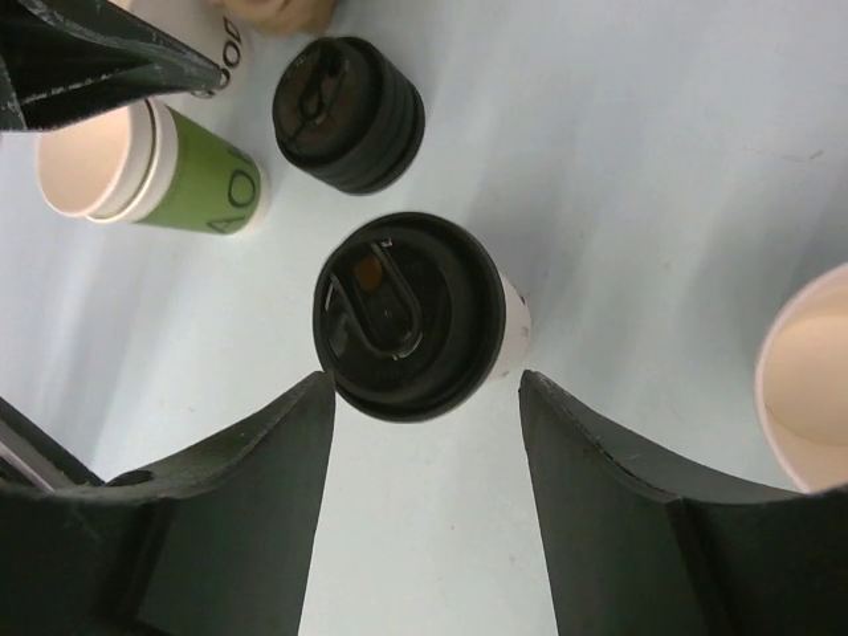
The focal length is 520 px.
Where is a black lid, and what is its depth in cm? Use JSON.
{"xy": [411, 308], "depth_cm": 20.4}
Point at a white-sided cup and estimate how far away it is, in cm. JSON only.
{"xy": [802, 363], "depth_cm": 24.6}
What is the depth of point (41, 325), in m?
0.52
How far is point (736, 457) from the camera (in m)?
0.26
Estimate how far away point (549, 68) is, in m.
0.31
